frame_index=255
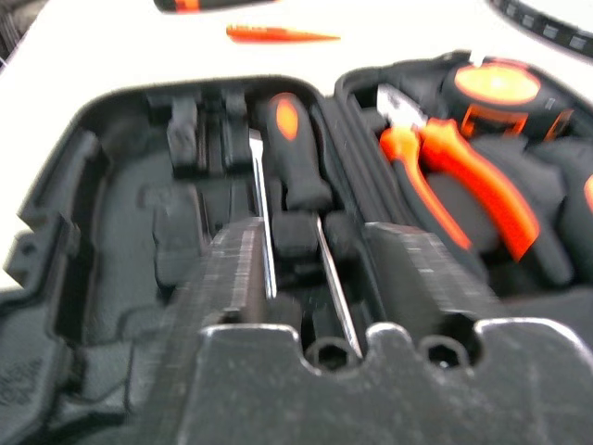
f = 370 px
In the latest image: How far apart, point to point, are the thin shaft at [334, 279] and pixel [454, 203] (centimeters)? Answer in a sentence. The distance from the thin shaft at [334, 279] to pixel [454, 203] is 7.2 cm.
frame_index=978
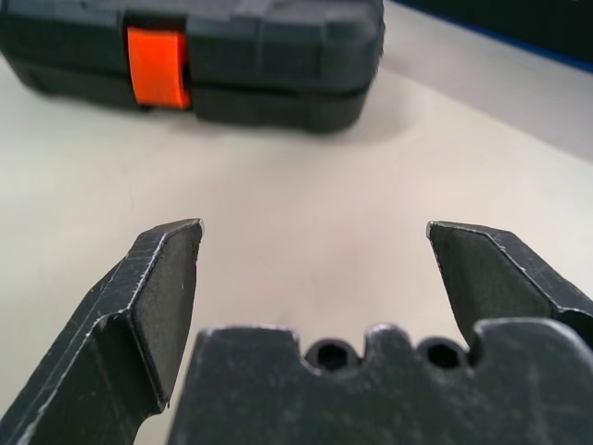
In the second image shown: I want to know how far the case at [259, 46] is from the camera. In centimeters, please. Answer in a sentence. The image puts the case at [259, 46] at a depth of 19.0 cm.
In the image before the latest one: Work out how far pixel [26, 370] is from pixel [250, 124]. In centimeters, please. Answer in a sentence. A straight line from pixel [26, 370] to pixel [250, 124] would be 15.8 cm long.
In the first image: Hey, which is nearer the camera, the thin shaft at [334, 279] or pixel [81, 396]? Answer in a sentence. Depth-wise, of the thin shaft at [334, 279] and pixel [81, 396], the nearer is pixel [81, 396].
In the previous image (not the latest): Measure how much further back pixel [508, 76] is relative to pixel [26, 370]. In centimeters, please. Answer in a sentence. With pixel [26, 370] set to zero depth, pixel [508, 76] sits at 10.8 cm.
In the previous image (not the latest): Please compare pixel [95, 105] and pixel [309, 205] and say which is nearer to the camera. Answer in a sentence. Between pixel [95, 105] and pixel [309, 205], the one closer to the camera is pixel [309, 205].
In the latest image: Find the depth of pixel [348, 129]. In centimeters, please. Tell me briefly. The camera's distance to pixel [348, 129] comes out to 23.7 cm.
